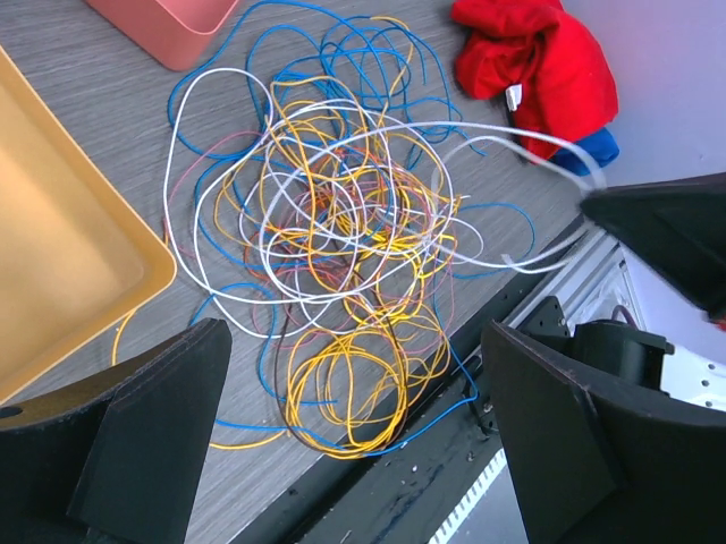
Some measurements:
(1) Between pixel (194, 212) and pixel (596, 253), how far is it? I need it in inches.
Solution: 22.6 inches
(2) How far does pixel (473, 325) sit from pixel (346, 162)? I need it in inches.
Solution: 9.1 inches
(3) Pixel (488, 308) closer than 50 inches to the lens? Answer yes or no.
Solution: Yes
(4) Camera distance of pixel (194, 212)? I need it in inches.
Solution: 12.5 inches
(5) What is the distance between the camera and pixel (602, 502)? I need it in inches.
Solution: 3.0 inches
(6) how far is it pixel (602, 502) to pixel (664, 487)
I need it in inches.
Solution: 0.7 inches
